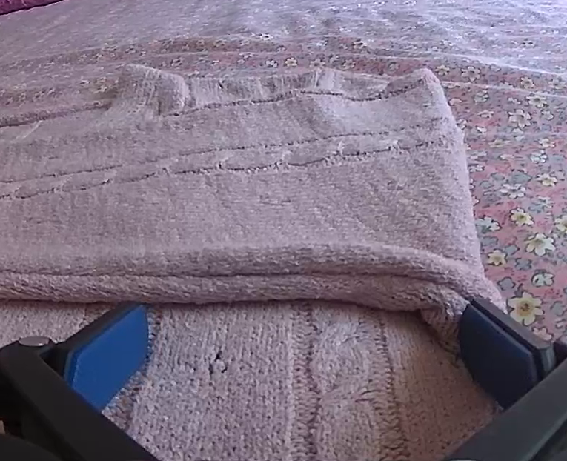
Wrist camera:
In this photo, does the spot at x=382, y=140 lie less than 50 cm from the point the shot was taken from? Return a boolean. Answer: true
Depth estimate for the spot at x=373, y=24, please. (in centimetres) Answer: about 47.7 cm
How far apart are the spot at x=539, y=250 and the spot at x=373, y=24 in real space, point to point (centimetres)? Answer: about 35.3 cm
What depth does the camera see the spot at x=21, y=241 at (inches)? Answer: about 7.8 in
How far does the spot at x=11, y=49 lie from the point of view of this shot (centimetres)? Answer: about 64.3 cm
